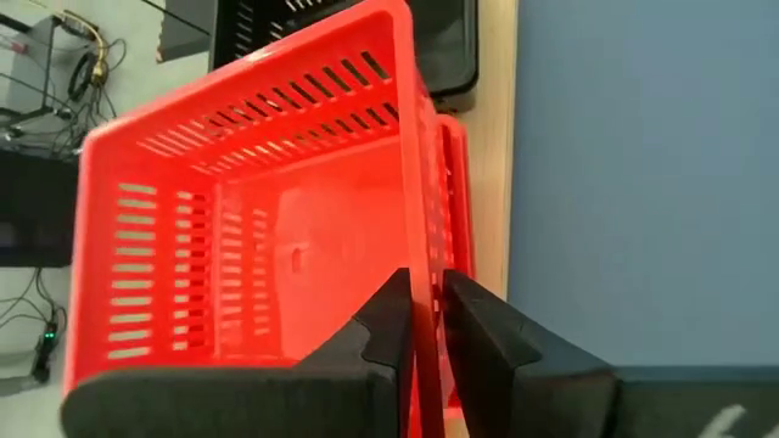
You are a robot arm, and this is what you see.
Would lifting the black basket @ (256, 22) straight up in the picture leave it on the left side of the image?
yes

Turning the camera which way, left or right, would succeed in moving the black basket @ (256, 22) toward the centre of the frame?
left

